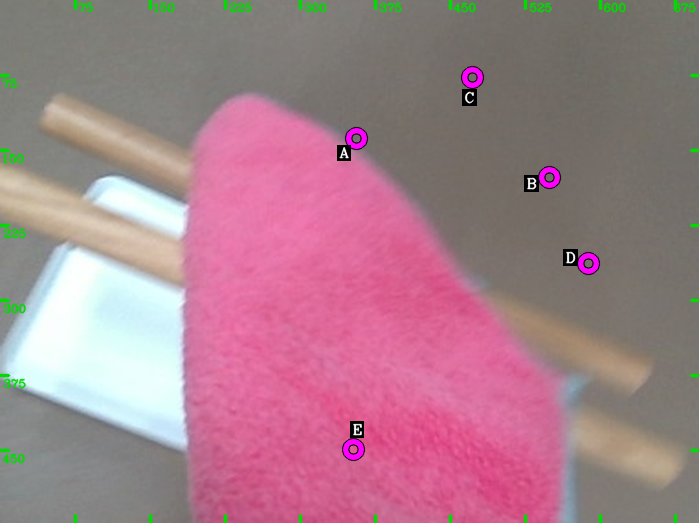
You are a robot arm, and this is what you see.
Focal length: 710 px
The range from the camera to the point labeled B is 405 millimeters.
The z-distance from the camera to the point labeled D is 393 millimeters.
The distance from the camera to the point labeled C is 415 millimeters.
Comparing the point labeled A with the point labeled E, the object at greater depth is the point labeled A.
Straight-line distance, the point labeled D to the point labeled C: 124 millimeters.
